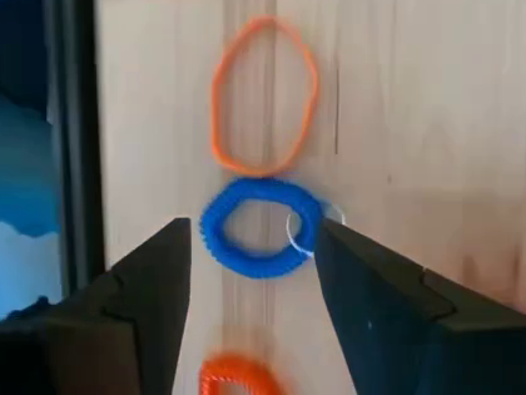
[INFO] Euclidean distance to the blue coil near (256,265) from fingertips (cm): 7.8
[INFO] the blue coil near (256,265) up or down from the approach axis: down
